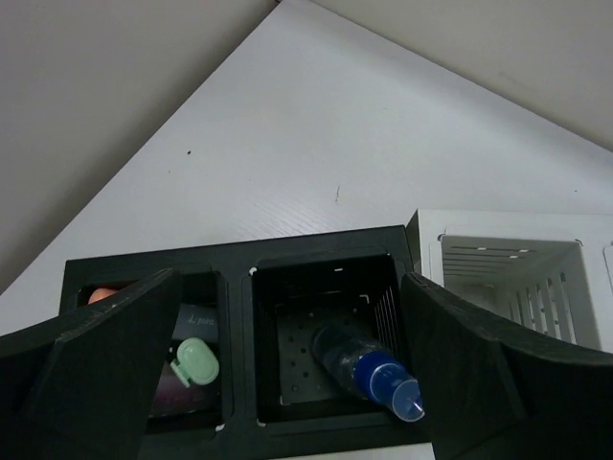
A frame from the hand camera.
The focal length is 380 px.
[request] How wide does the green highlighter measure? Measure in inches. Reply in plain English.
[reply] Probably around 0.7 inches.
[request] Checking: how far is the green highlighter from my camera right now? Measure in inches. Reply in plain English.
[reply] Approximately 7.0 inches.
